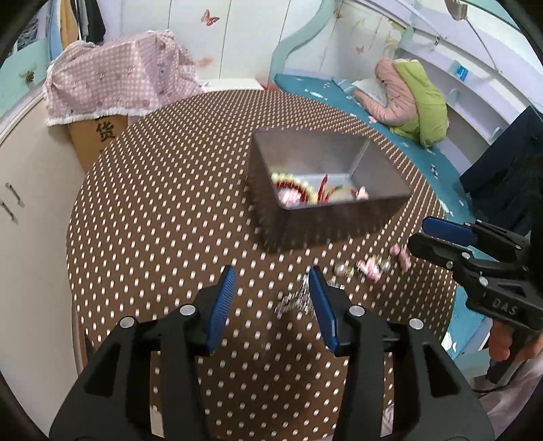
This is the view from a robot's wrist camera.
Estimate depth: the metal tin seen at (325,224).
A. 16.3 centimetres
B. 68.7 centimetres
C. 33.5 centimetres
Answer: A.
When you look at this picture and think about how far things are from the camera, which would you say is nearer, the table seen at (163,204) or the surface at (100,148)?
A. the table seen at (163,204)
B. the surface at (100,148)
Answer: A.
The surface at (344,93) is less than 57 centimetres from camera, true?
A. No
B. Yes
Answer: A.
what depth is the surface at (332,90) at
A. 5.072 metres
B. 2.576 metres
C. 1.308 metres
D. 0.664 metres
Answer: C.
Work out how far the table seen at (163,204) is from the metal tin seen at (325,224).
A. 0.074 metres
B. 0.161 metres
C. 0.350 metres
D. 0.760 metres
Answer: B.
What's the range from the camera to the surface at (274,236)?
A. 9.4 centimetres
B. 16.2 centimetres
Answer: B.
